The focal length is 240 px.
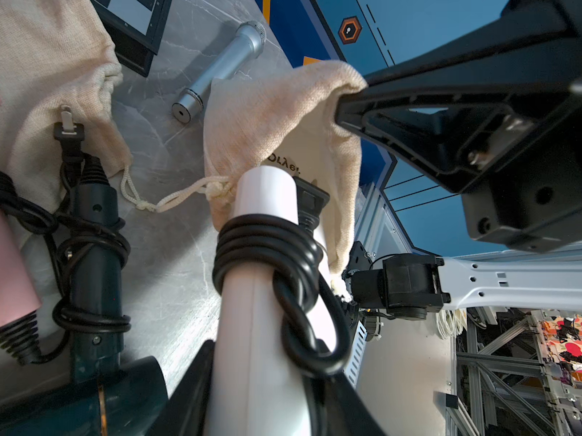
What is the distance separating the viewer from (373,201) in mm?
655

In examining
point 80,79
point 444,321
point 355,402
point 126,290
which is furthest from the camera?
point 444,321

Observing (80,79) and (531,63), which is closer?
(531,63)

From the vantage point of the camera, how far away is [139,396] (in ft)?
0.52

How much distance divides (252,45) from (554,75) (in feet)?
1.24

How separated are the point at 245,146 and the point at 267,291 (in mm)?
81

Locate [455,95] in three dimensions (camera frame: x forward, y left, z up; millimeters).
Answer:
(106, -66, 47)

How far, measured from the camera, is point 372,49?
523 millimetres

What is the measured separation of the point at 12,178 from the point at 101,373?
0.15 metres

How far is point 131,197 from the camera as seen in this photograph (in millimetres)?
232

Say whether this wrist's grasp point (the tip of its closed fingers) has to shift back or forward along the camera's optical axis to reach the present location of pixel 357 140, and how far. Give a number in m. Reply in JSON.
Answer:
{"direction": "forward", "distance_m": 0.046}

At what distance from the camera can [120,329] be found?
16.6cm

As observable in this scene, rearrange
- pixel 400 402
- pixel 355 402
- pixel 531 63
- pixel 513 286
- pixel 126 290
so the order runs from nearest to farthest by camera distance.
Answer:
pixel 355 402, pixel 531 63, pixel 126 290, pixel 513 286, pixel 400 402

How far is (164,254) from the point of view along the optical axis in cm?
24.4

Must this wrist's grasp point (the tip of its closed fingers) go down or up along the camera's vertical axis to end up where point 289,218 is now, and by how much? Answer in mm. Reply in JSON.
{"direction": "up", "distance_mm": 49}

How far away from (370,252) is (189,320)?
0.44 metres

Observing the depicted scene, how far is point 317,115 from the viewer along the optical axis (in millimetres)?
137

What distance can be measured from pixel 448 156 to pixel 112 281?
23.0cm

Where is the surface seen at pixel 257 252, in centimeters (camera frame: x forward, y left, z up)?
(8.7, 1.2, -1.1)

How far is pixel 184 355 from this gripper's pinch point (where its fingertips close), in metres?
0.19

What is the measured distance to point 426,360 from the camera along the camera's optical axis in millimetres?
668

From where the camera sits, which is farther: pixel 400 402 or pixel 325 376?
pixel 400 402

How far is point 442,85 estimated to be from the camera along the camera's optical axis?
0.10 meters

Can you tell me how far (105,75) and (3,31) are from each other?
83 millimetres

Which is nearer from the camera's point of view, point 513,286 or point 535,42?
point 535,42

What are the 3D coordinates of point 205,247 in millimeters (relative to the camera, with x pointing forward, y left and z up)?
(281, 102, -33)

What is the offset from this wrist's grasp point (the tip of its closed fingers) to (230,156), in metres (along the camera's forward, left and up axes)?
(0.044, 0.026, 0.083)
